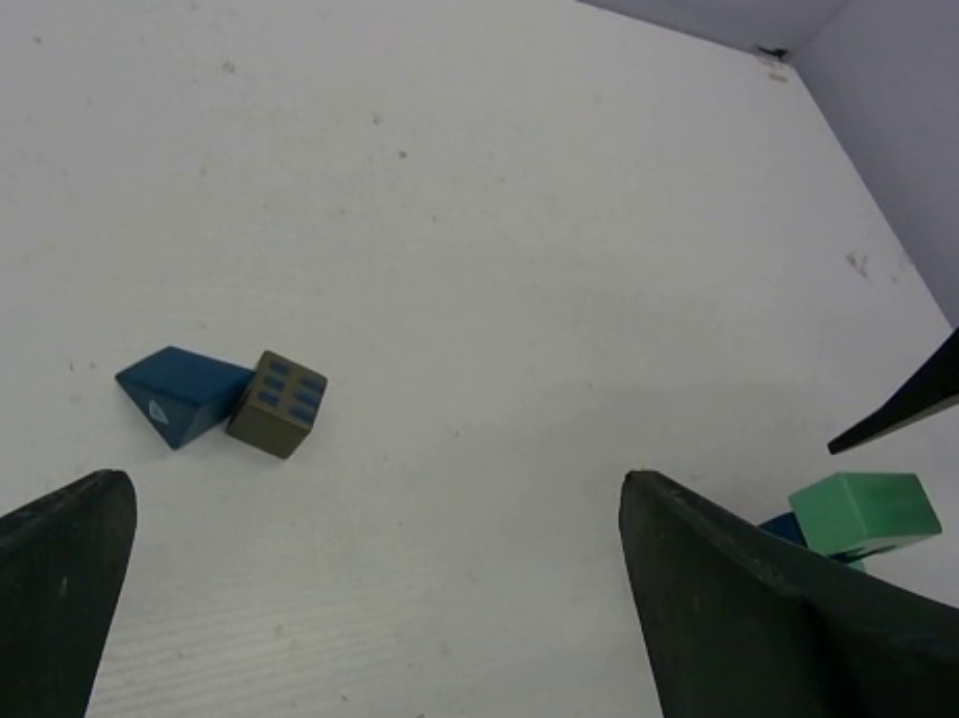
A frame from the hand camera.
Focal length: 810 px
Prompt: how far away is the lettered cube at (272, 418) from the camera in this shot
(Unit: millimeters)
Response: Roughly 325 mm.

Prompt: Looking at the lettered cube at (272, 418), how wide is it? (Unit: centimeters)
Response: Best guess: 2.9 cm.

